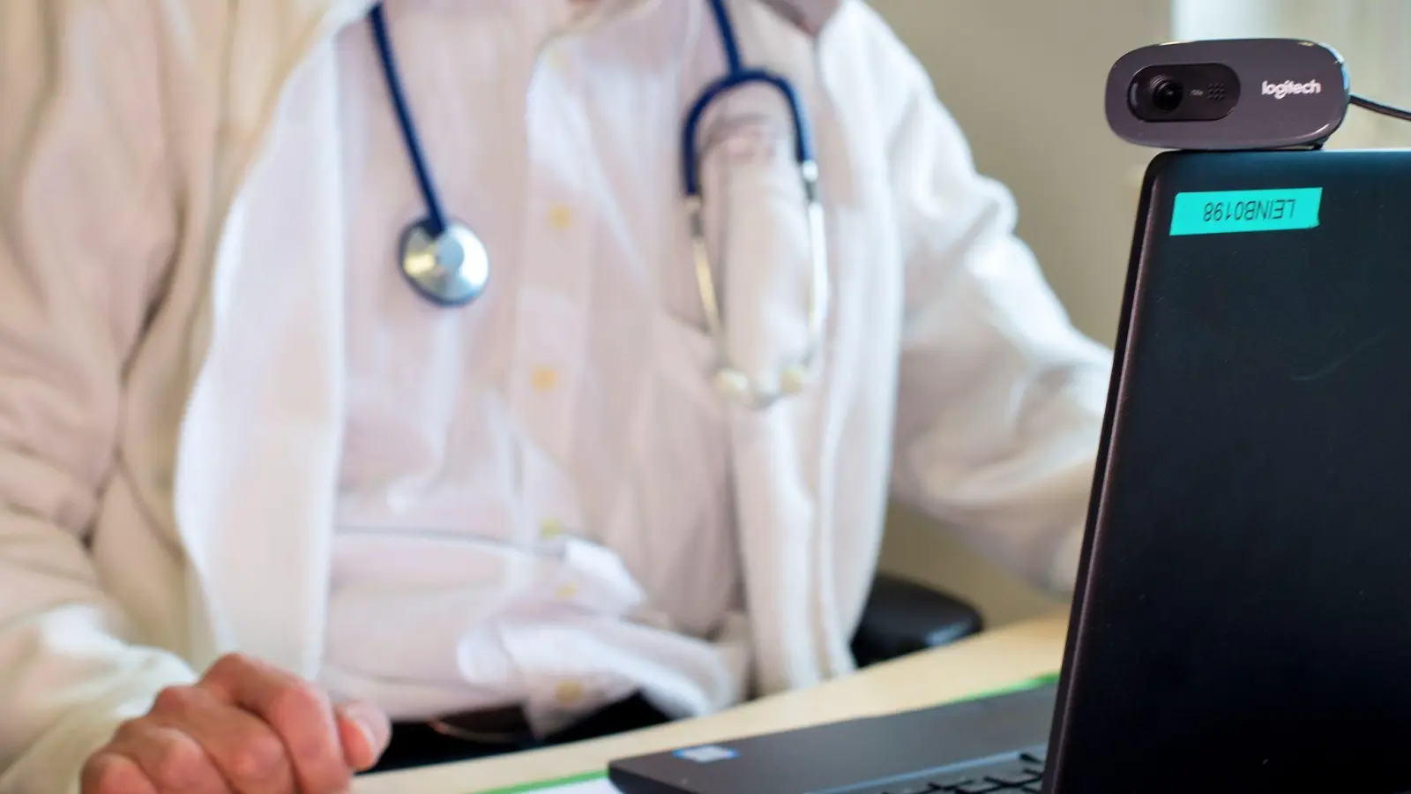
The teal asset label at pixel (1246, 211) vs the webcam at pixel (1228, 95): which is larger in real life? the webcam
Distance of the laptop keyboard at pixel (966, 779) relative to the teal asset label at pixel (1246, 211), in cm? Around 26 cm.
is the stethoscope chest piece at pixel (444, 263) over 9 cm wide No.
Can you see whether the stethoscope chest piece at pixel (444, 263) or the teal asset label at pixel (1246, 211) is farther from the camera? The stethoscope chest piece, I'd say.
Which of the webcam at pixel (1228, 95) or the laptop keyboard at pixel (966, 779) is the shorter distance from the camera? The nearer one is the webcam.
